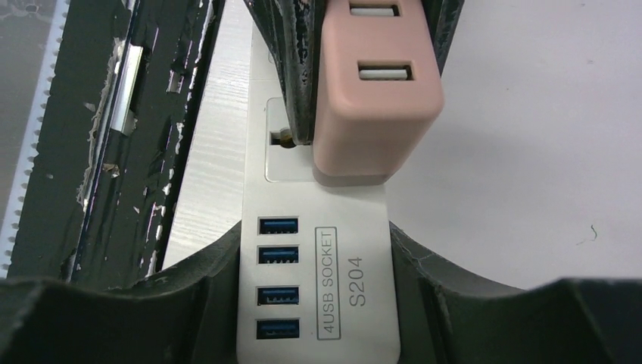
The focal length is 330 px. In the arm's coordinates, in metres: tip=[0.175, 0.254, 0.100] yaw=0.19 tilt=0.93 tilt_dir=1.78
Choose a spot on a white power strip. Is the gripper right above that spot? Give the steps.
White power strip: pixel (317, 299)
Going straight down, the gripper lands at: (315, 220)
Error right in the picture ≈ 0.003 m
Error up in the picture ≈ -0.021 m
Picture right, in the arm's axes = (cos(yaw), sin(yaw)) = (cos(0.19), sin(0.19)) = (0.982, 0.189)
Picture up, in the arm's axes = (-sin(yaw), cos(yaw)) = (-0.189, 0.982)
Move = error right · picture right + error up · picture up = 0.003 · (0.982, 0.189) + (-0.021) · (-0.189, 0.982) = (0.007, -0.020) m
New position = tip + move = (0.175, 0.254) + (0.007, -0.020) = (0.182, 0.234) m
Distance to move = √(0.007² + (-0.020)²) = 0.021 m
Lined up (within 0.02 m)? 0.021 ≥ 0.02, so no
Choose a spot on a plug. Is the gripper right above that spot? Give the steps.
Plug: pixel (380, 95)
Going straight down, the gripper lands at: (315, 220)
Error right in the picture ≈ 0.017 m
Error up in the picture ≈ 0.031 m
Picture right, in the arm's axes = (cos(yaw), sin(yaw)) = (cos(0.19), sin(0.19)) = (0.982, 0.189)
Picture up, in the arm's axes = (-sin(yaw), cos(yaw)) = (-0.189, 0.982)
Move = error right · picture right + error up · picture up = 0.017 · (0.982, 0.189) + 0.031 · (-0.189, 0.982) = (0.011, 0.034) m
New position = tip + move = (0.175, 0.254) + (0.011, 0.034) = (0.186, 0.288) m
Distance to move = √(0.011² + 0.034²) = 0.036 m
Lined up (within 0.02 m)? 0.036 ≥ 0.02, so no
